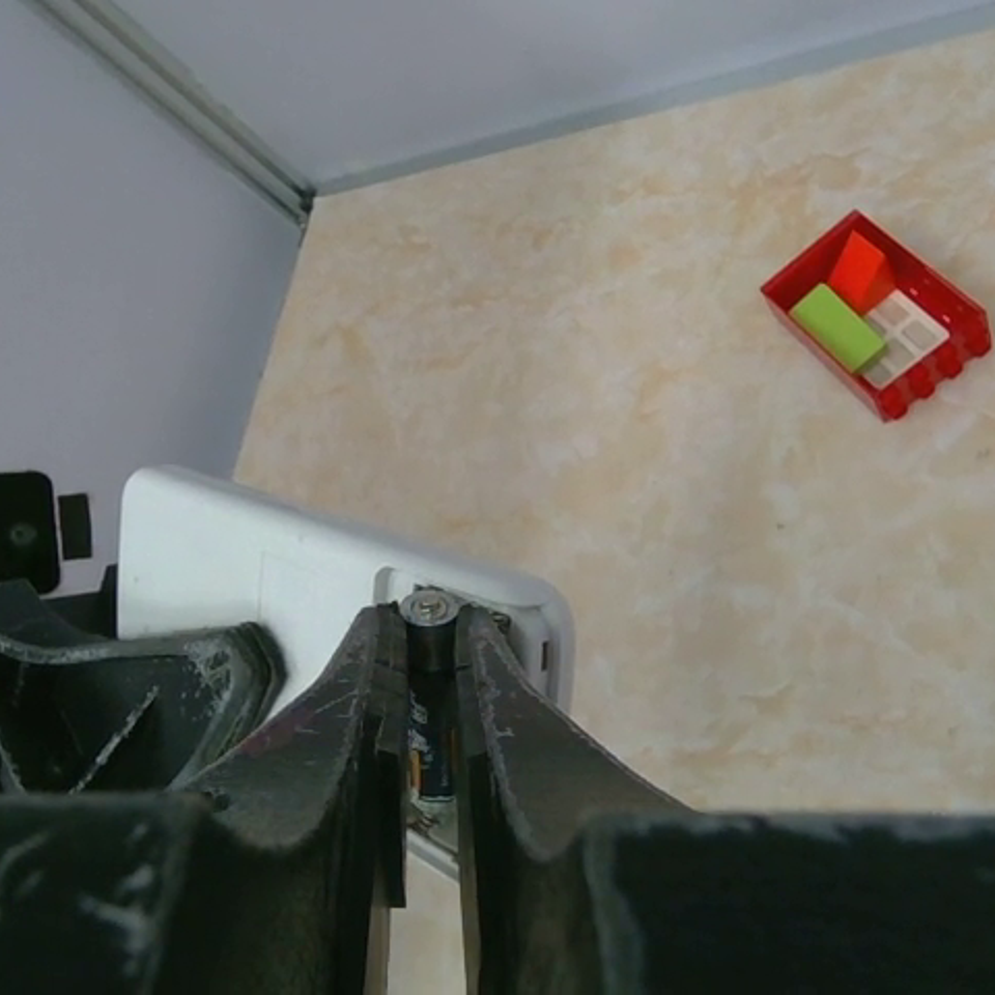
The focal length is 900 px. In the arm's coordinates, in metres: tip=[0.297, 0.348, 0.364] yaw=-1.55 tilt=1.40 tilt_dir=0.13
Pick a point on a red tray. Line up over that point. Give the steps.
Red tray: at (956, 311)
Spot straight below the gripper: (872, 853)
Error right in the image ≈ 0.099 m
Error up in the image ≈ 0.246 m
Image right, in the arm's axes = (cos(yaw), sin(yaw)) = (cos(-1.55), sin(-1.55)) = (0.021, -1.000)
Image up, in the arm's axes = (-sin(yaw), cos(yaw)) = (1.000, 0.021)
Move = error right · image right + error up · image up = 0.099 · (0.021, -1.000) + 0.246 · (1.000, 0.021) = (0.248, -0.094) m
Target = tip + move = (0.297, 0.348) + (0.248, -0.094) = (0.545, 0.254) m
Distance to move = √(0.248² + (-0.094)²) = 0.265 m
Lined up already (within 0.02 m)? 0.265 ≥ 0.02, so no
